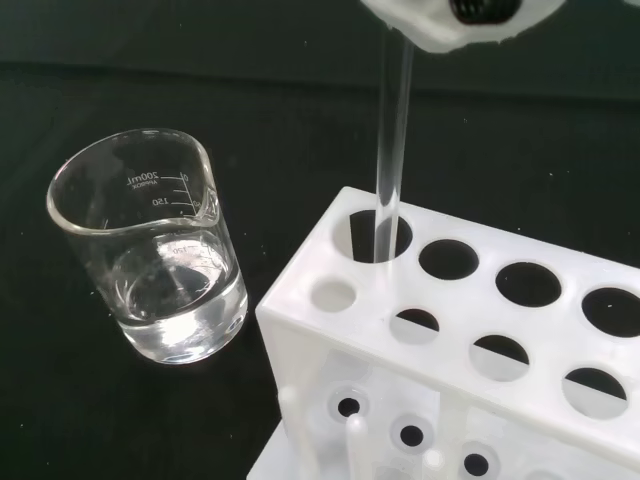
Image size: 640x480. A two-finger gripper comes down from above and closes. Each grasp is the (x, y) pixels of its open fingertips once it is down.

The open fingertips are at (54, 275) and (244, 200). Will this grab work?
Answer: Yes

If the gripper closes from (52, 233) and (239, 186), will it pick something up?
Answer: Yes

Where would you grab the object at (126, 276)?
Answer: [[49, 265], [241, 190]]

